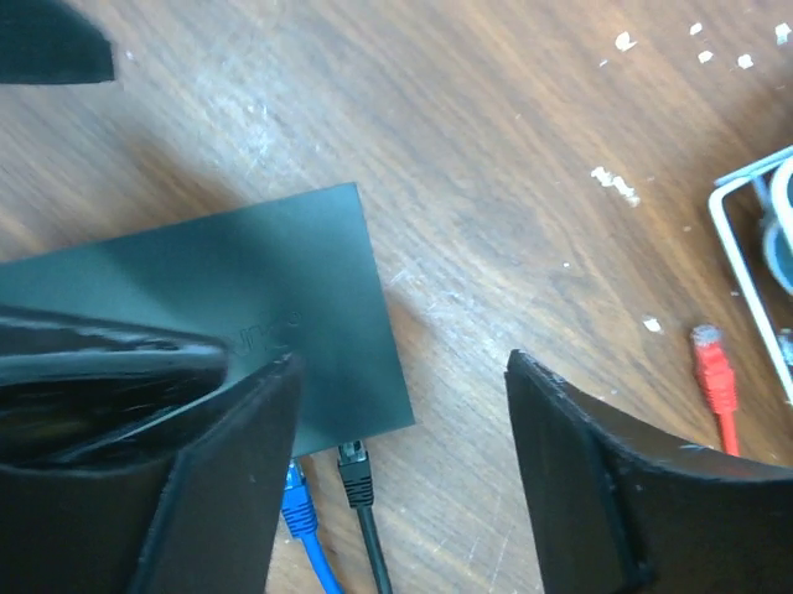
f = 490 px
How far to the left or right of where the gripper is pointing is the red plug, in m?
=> 0.148 meters right
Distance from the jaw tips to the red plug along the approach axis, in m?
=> 0.041 meters
